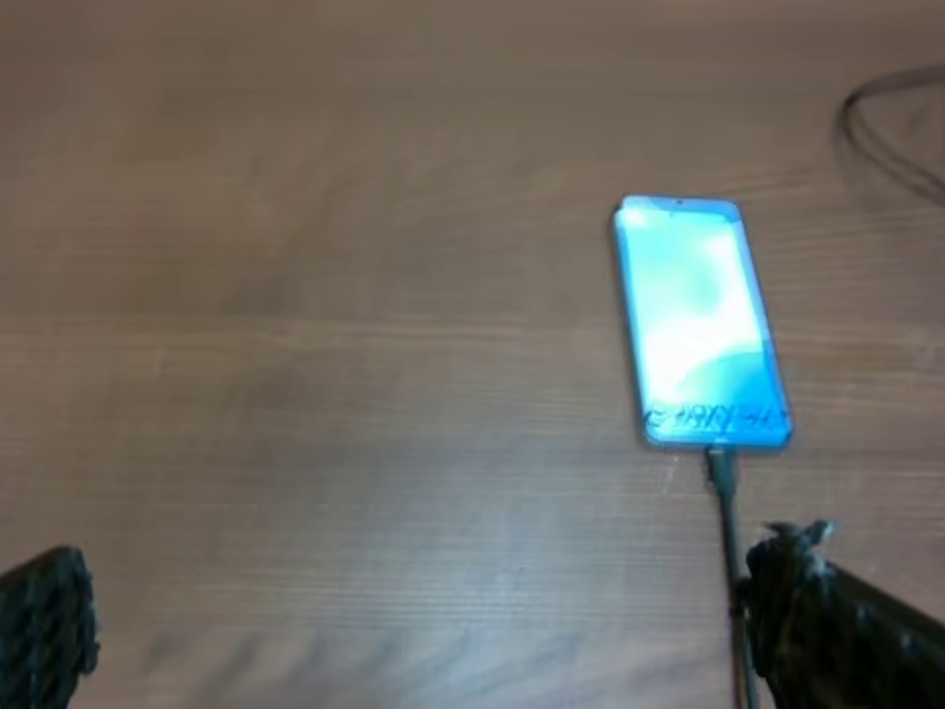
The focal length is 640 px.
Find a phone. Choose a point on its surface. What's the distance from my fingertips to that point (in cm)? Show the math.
Where the fingertips would meet: pixel (396, 582), depth ≈ 9.5 cm
Phone: pixel (705, 361), depth ≈ 34.1 cm
Forward = object depth - fingertip depth = 34.1 - 9.5 = 24.6 cm
Right of the fingertips ≈ 16.3 cm
Down from the fingertips ≈ -3.1 cm
Straight-line distance = sqrt(forward^2 + right^2 + down^2) = sqrt(24.6^2 + 16.3^2 + (-3.1)^2) = 29.7 cm
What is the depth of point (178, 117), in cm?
43.7
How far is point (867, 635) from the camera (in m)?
0.071
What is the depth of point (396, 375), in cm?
34.2
